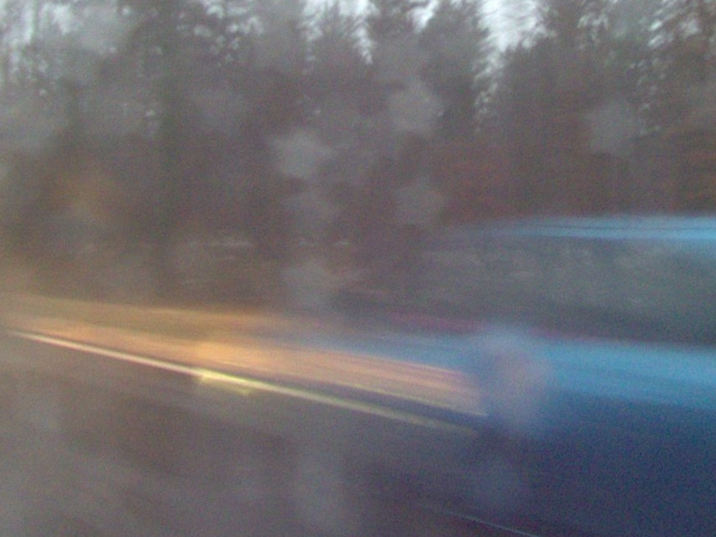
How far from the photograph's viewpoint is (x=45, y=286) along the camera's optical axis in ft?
64.1

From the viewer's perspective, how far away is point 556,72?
19.4 m

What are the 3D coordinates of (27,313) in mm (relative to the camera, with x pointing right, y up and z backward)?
(-4901, -633, -12555)

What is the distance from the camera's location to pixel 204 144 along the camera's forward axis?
65.3ft

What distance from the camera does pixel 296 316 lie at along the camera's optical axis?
15.0m

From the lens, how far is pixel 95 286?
62.0 ft

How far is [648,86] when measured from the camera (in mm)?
14176

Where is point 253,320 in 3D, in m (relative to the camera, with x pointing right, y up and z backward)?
(-1.95, -0.92, -15.91)

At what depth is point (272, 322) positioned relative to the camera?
15.9 m

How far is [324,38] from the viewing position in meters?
18.2

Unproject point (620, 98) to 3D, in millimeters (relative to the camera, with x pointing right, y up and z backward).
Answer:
(4795, 3018, -14957)

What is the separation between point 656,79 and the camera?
13.6 m
